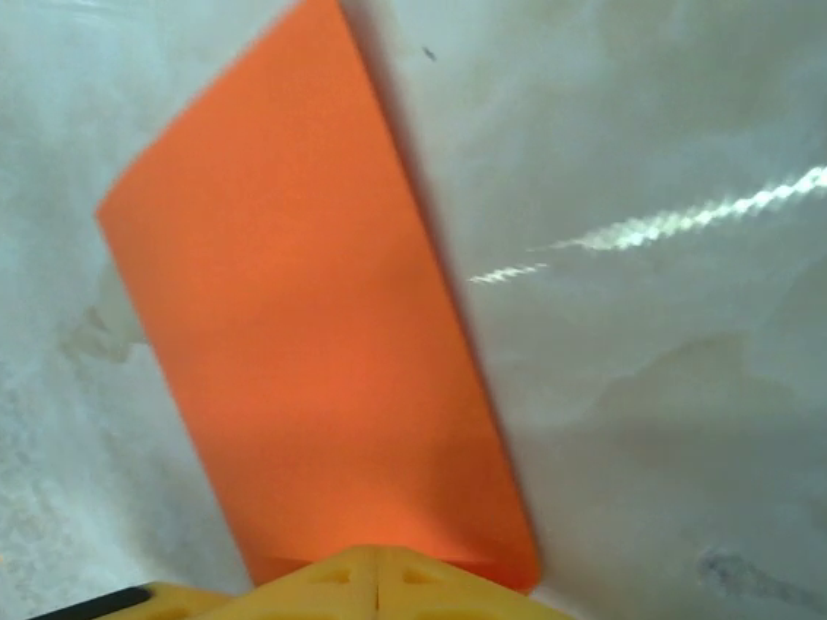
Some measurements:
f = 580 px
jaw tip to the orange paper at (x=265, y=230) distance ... 0.065 m
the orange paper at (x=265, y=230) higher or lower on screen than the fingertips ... higher
